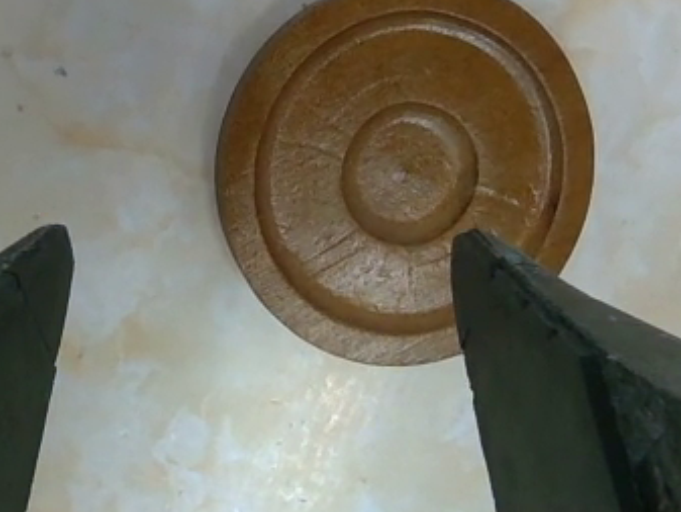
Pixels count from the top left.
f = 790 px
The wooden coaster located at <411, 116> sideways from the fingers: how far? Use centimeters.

right 4.2 centimeters

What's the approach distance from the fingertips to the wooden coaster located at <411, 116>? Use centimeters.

6.8 centimeters

